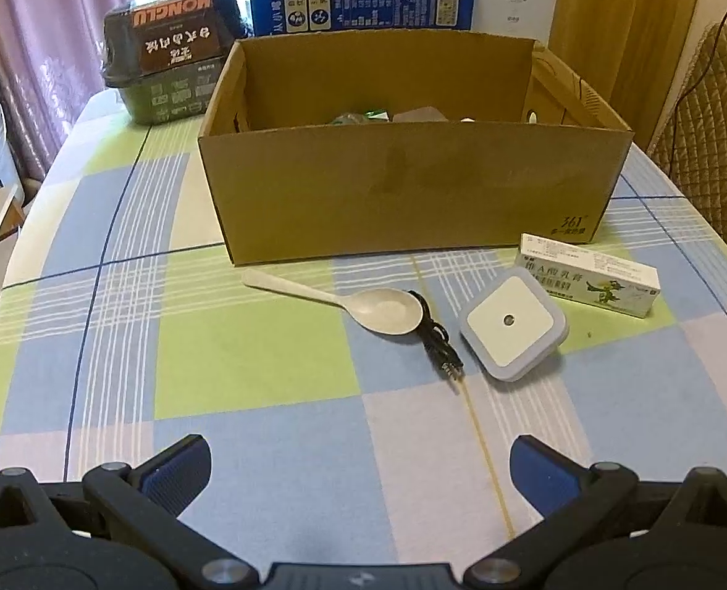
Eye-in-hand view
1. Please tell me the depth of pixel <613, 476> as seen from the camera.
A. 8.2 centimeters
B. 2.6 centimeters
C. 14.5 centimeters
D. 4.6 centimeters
A
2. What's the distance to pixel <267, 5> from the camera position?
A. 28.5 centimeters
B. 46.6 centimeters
B
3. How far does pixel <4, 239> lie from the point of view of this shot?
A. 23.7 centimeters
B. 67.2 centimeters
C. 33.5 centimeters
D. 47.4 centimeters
B
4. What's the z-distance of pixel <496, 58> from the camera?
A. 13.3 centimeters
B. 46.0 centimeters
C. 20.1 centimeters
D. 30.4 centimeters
B
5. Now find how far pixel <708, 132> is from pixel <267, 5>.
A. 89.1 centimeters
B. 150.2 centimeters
A
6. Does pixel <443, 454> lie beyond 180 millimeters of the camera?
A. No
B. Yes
B
